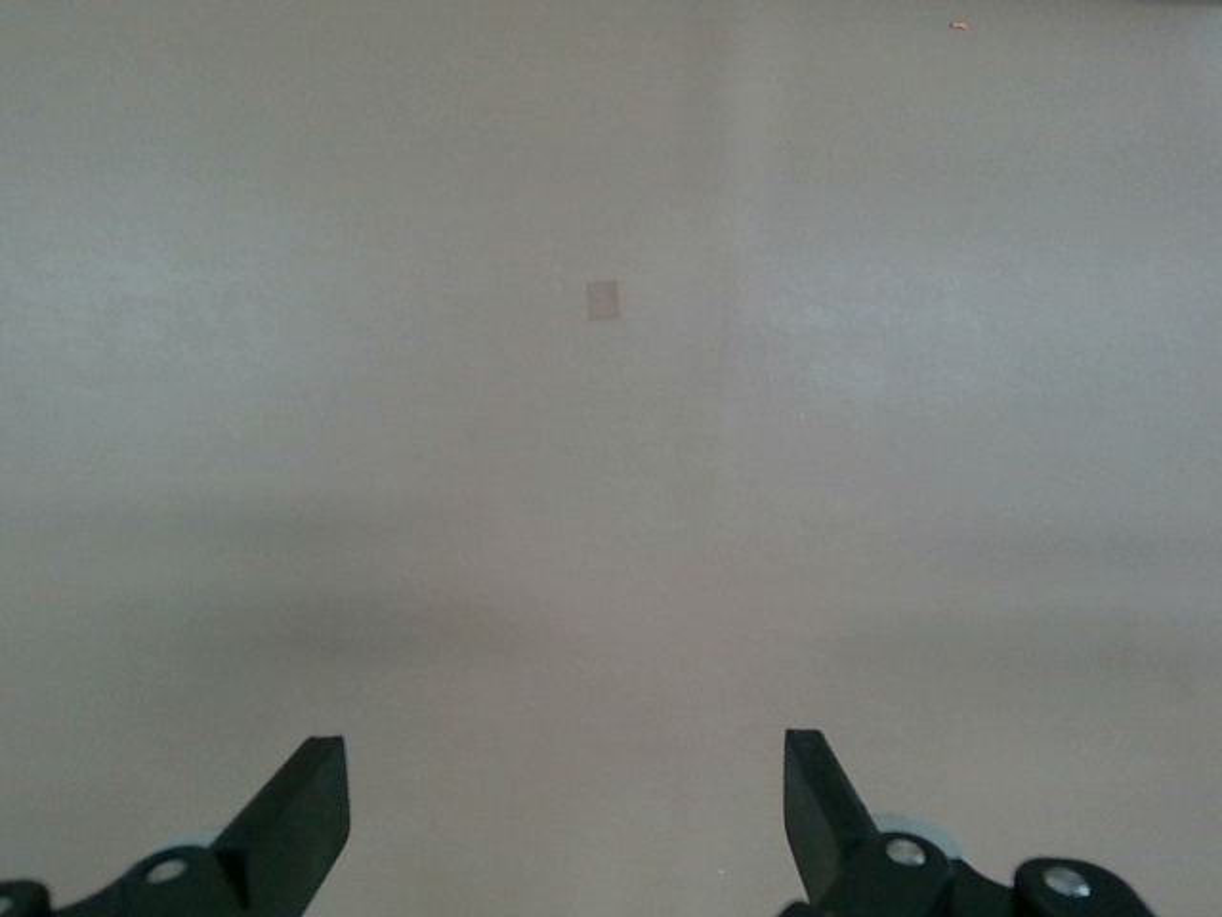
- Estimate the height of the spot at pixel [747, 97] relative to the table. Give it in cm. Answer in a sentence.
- It's 0.0 centimetres up.
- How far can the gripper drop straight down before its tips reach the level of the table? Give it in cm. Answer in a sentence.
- I'd estimate 41.0 centimetres.
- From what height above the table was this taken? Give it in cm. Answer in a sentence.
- The camera is at 56.8 centimetres.
